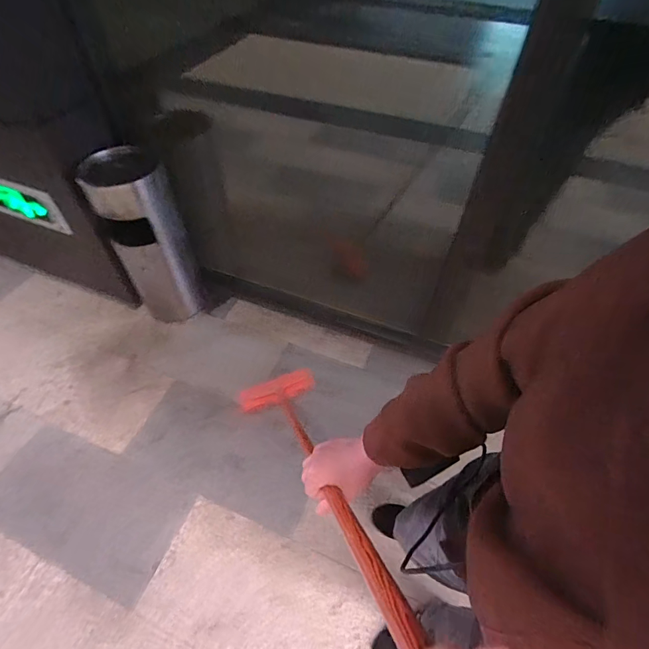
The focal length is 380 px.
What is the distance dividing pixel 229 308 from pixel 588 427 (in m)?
1.44

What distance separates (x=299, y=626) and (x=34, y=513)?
30.50 inches

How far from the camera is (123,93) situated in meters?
1.09

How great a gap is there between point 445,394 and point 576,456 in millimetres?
196

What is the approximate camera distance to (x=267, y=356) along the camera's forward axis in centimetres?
136.5

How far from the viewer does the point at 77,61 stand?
0.98m

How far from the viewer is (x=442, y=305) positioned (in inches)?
55.48

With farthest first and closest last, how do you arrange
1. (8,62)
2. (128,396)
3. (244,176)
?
(244,176)
(128,396)
(8,62)

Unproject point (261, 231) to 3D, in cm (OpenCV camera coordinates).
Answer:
(-24.0, -35.4, 144.7)

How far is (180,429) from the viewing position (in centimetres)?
122.8

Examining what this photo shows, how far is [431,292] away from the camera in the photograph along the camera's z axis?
139.7cm

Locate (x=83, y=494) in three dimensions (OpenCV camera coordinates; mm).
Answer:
(-692, 490, 1098)

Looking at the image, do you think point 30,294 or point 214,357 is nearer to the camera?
point 214,357

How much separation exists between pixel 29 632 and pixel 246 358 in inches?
34.32

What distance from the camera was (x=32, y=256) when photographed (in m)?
1.51

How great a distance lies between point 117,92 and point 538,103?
1.08m

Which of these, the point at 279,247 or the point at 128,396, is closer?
the point at 128,396

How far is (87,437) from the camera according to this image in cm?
121.5

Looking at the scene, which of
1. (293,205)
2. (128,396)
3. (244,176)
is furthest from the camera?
(293,205)

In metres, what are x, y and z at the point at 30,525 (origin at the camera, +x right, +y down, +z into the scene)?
(-0.792, 0.542, 1.029)

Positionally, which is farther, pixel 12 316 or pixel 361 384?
pixel 12 316

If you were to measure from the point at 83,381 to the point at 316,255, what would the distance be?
0.93 metres

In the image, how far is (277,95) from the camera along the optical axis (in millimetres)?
2294
